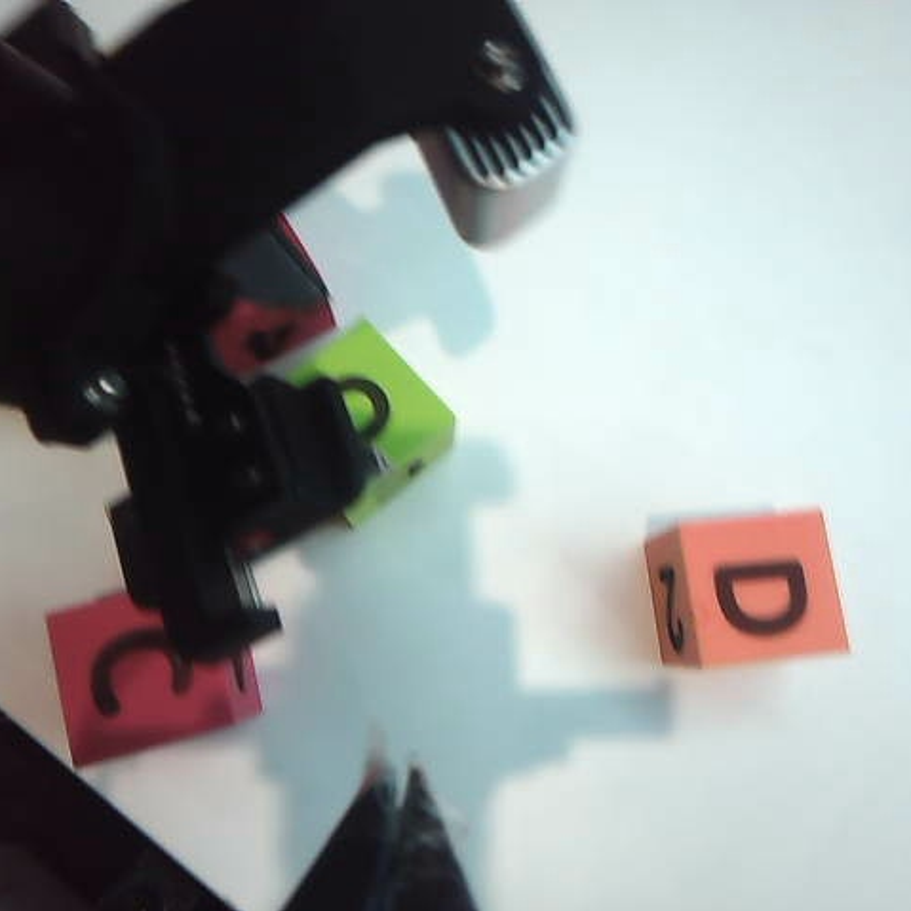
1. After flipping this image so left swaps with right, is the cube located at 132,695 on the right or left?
Right
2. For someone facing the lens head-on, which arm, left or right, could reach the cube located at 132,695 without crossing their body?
Right
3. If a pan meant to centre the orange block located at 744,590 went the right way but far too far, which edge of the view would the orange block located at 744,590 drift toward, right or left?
Left
